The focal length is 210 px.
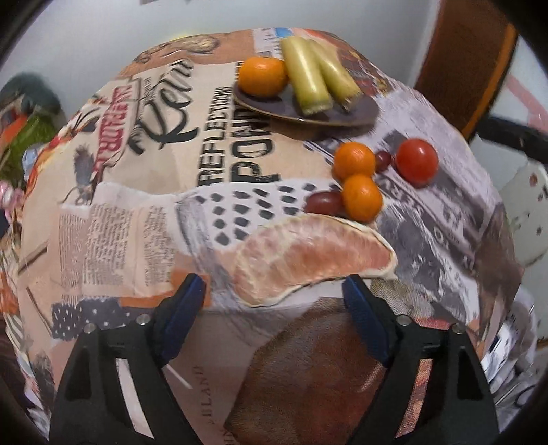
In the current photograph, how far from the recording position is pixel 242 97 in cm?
21.8

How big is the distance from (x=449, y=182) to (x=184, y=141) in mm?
311

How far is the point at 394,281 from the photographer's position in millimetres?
119

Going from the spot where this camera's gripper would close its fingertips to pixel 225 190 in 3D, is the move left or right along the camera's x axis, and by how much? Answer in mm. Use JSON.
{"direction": "left", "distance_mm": 38}

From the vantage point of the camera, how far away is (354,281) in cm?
10.2

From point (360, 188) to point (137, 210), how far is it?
17.2 cm

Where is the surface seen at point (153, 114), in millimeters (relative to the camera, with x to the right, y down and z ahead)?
(-153, -134, 210)

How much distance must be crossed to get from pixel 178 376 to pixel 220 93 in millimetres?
317

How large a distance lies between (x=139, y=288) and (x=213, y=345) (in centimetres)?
6.4

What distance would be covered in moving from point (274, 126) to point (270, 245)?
0.148 meters

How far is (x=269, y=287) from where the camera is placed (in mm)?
114

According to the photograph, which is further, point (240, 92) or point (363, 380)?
point (240, 92)

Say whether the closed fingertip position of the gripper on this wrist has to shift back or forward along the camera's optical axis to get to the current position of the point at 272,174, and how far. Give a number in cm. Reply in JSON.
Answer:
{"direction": "forward", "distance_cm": 4.4}

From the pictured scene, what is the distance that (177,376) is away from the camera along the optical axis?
8.3cm

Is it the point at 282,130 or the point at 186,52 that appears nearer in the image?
the point at 282,130

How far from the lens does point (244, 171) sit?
17.5 centimetres

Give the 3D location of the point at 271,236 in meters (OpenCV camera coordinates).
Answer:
(-0.002, 0.009, 0.119)

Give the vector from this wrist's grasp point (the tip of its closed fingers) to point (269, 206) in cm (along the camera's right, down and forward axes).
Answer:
(-0.4, -4.5, 2.5)

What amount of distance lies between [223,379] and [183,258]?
0.259 feet

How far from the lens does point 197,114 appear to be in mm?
220

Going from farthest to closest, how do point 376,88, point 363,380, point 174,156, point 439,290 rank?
point 376,88, point 174,156, point 439,290, point 363,380

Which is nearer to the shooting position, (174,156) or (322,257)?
(322,257)

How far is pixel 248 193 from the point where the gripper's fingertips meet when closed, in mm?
67

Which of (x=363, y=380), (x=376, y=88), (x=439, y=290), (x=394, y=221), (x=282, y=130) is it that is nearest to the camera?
(x=363, y=380)

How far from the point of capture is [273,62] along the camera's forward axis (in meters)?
0.202

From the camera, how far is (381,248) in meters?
0.124

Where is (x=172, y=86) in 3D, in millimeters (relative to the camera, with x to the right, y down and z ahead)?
(-157, -206, 248)
